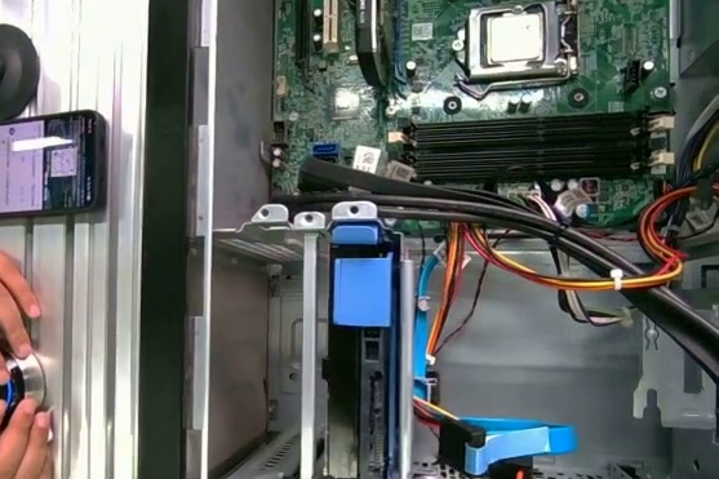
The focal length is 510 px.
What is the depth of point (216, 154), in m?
0.272
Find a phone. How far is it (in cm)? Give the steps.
Location: (35, 167)
Endpoints: (17, 120), (22, 216)
Span in the image = √((22 − 17)² + (216 − 120)²) = 96 px
Actual span ≈ 8.0 cm
Distance from the camera = focal length × actual span ÷ span in the image = 510 × 8.0 ÷ 96 = 42.5 cm
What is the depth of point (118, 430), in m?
0.398
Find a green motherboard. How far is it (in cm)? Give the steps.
Location: (327, 106)
Endpoints: (275, 85), (670, 85)
Span in the image = 670 − 275 = 395 px
Actual span ≈ 24.6 cm
Distance from the camera = focal length × actual span ÷ span in the image = 510 × 24.6 ÷ 395 = 31.8 cm
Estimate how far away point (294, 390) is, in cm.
35.9
